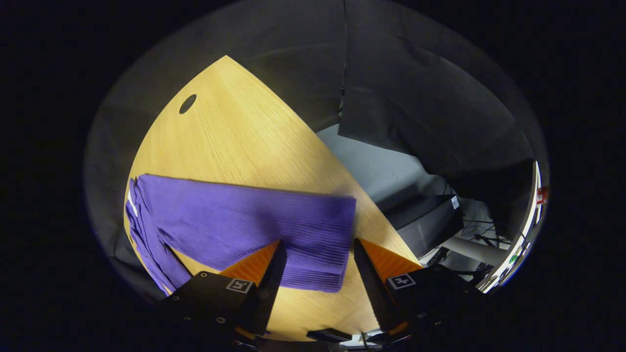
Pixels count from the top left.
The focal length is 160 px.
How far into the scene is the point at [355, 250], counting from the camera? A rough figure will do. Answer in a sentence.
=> That's 14 cm.
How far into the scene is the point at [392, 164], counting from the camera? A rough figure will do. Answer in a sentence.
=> That's 101 cm.
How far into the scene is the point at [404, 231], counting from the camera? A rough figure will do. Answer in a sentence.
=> That's 47 cm.
